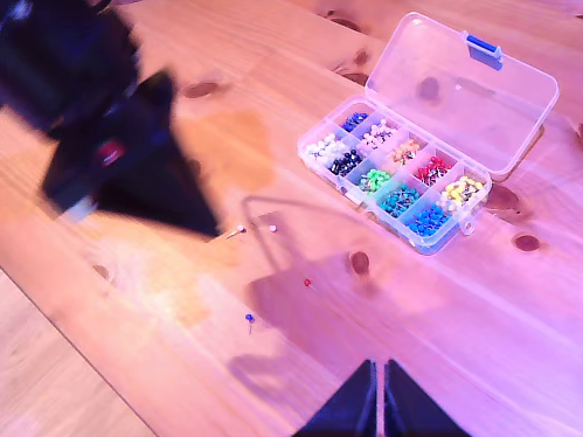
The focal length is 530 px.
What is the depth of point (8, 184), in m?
0.421
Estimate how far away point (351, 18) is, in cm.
45.1
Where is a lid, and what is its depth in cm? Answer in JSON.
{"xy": [481, 99], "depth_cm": 38.0}
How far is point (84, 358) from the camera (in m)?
0.333
